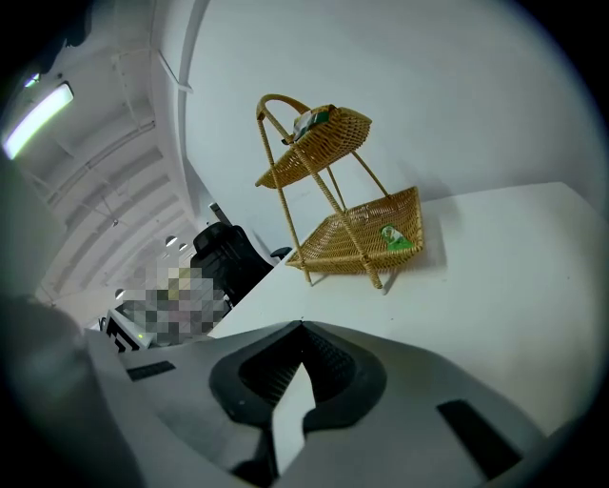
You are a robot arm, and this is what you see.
Which of these two is further from the camera: the small green packet @ (394, 238), the spot at (252, 235)? spot at (252, 235)
Depth to the spot at (341, 285), please. (in millimetres) 242
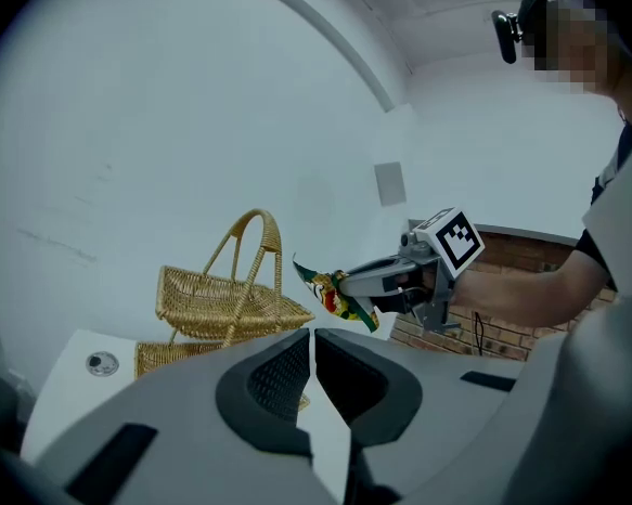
Which of these two is further from the camera: the spot at (185, 176), the green-and-yellow snack packet @ (332, 296)? spot at (185, 176)
Depth to the spot at (428, 153), please. (in millimetres) 757
